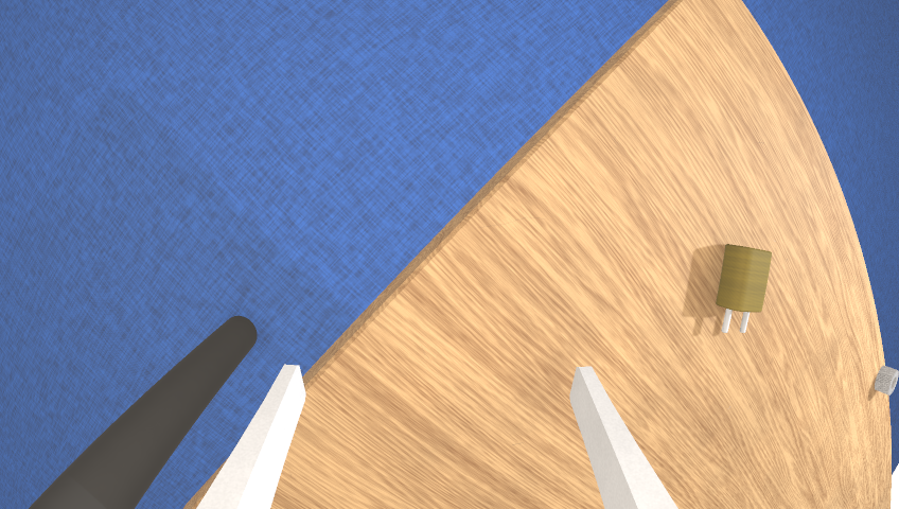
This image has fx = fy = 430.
Prompt: How far forward along the tool axis does the charger sit relative to the gripper's fingertips? Roughly is fine.
Response: The charger is 3 inches ahead.

Prompt: What's the remaining forward stroke to the spot at 543,267? Roughly is fine.
Response: Approximately 3 inches.

Prompt: distance gripper fingertips→the spot at 832,217? Roughly is fine.
Response: 14 inches in a straight line.

Prompt: If the jaws kept going straight ahead, would they pass within 0.86 inches of the spot at 543,267?
Response: no

Prompt: From the jaws, how far left or right is the charger? Roughly is fine.
Response: Probably 7 inches to the right.

